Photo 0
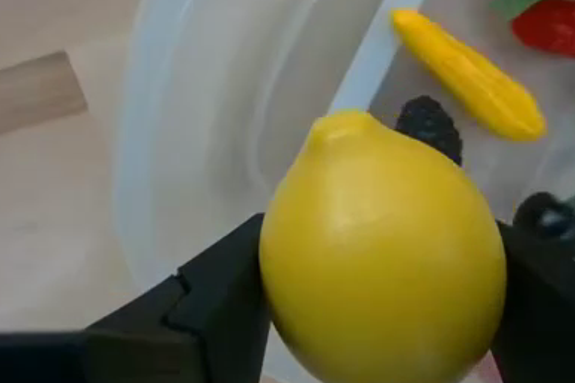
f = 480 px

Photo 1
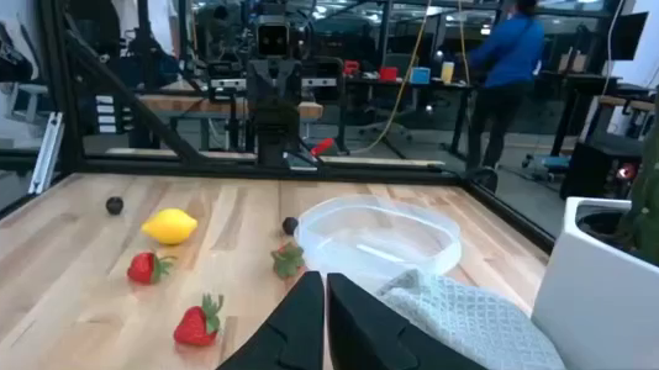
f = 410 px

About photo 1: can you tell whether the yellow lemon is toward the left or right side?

left

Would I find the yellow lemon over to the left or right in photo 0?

right

